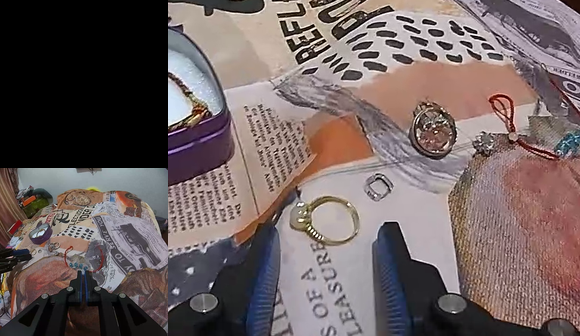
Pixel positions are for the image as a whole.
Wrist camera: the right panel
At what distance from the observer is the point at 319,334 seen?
0.344 feet

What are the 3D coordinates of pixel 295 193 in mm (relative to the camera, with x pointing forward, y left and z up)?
(140, 30, -10)

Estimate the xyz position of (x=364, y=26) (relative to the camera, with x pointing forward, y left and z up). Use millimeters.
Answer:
(210, 5, 85)

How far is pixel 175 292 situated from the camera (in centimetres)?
13.1

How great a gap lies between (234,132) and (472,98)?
13.1 centimetres

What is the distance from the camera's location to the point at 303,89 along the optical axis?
19.7cm

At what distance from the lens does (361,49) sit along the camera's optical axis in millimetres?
192

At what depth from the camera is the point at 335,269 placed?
4.79 inches

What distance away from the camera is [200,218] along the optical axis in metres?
0.155

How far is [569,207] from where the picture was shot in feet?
0.507

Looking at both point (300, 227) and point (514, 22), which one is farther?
point (514, 22)

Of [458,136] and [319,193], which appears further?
[458,136]

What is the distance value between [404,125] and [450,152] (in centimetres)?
2.5

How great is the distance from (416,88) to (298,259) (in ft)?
0.344

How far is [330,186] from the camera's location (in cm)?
14.3

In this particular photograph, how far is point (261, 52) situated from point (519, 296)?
0.203 meters

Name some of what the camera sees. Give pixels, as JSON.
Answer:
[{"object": "gold ring", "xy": [327, 221]}]
